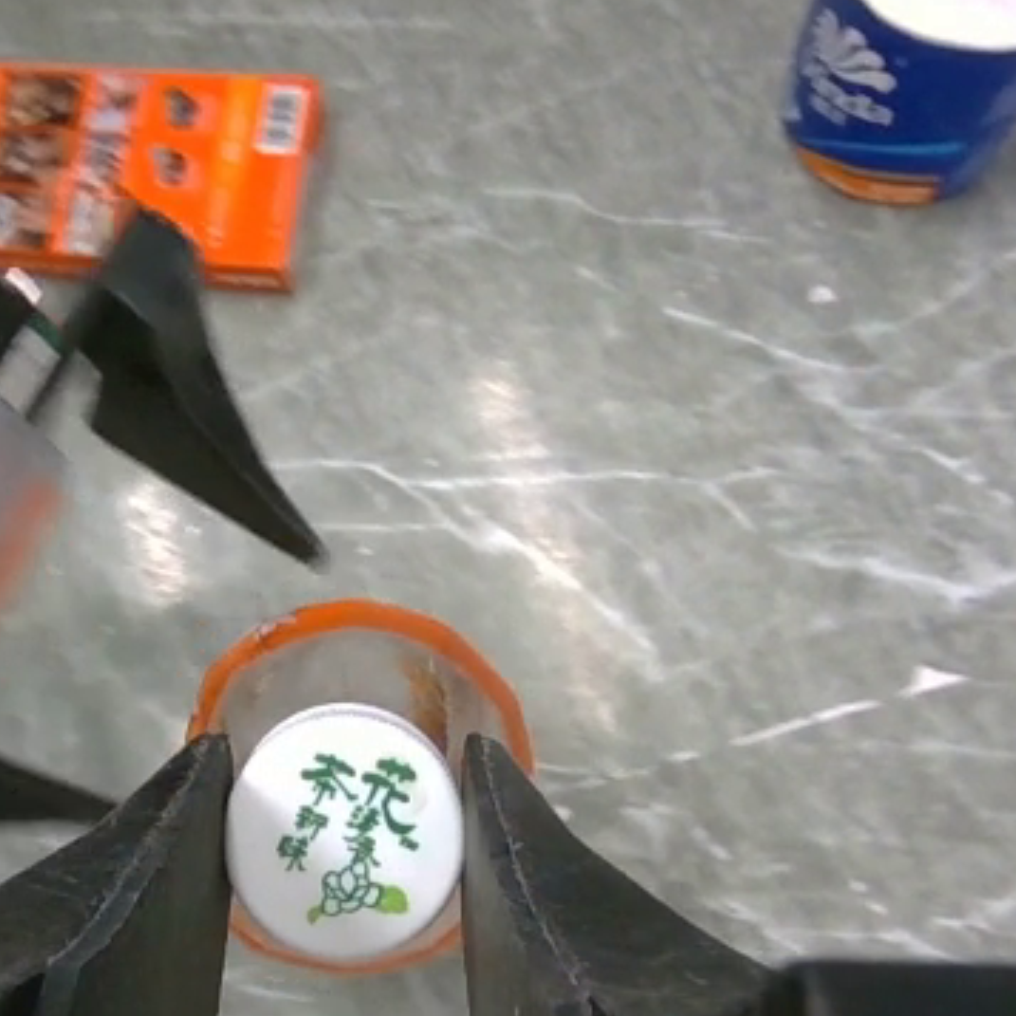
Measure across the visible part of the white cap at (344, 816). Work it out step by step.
True span ≈ 3.1 cm
Edges: (344, 704), (344, 960)
Span in the image = 960 − 704 = 256 px
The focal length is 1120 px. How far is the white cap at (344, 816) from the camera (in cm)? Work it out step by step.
Distance from the camera = focal length × true span / span in the image = 1120 × 3.1 / 256 = 13.6 cm
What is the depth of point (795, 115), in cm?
49.8
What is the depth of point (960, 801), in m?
0.451
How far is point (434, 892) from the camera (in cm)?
13.4
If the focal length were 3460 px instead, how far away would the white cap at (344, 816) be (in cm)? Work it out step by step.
Distance from the camera = focal length × true span / span in the image = 3460 × 3.1 / 256 = 41.9 cm
